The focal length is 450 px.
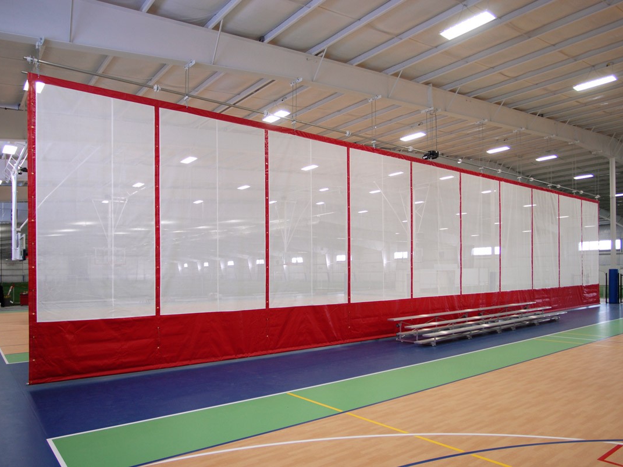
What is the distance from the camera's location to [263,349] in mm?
8781

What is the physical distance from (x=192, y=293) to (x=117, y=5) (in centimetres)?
500

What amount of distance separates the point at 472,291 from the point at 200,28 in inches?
407

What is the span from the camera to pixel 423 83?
37.5 ft

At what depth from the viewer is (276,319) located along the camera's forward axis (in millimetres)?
9025

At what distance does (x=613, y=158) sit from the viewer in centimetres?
1715

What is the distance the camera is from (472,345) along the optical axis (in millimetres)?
10031

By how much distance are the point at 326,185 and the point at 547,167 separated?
15.3m

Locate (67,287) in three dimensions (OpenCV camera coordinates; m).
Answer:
(-3.70, 0.81, 6.77)

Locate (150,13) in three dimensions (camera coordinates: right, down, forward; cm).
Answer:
(-279, -381, 776)

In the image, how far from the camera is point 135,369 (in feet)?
23.8

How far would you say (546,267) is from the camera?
661 inches

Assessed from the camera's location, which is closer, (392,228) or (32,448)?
(32,448)

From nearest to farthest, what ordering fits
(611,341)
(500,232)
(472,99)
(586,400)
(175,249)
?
(586,400) → (175,249) → (611,341) → (472,99) → (500,232)

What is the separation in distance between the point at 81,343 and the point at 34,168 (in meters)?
2.70

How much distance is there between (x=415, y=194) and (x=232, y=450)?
30.2ft

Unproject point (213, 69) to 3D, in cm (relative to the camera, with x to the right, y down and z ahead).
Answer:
(-183, -306, 837)

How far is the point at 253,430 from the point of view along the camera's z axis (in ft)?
15.2

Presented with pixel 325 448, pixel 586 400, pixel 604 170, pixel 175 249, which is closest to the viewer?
pixel 325 448

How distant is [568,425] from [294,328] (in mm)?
5477

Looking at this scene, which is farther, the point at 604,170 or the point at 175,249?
the point at 604,170

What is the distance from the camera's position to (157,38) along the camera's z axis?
25.3ft

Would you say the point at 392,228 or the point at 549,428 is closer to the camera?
the point at 549,428
